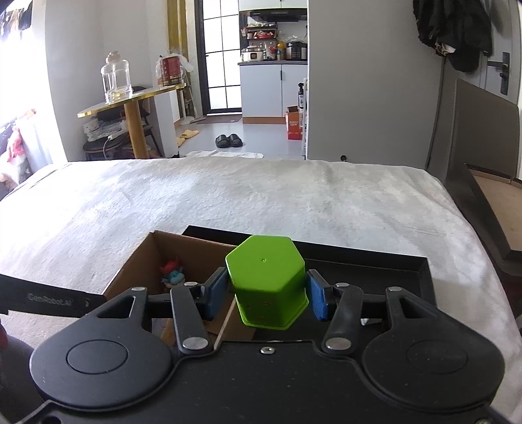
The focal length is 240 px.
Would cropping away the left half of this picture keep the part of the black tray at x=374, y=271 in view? yes
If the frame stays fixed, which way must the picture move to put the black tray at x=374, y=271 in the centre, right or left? left
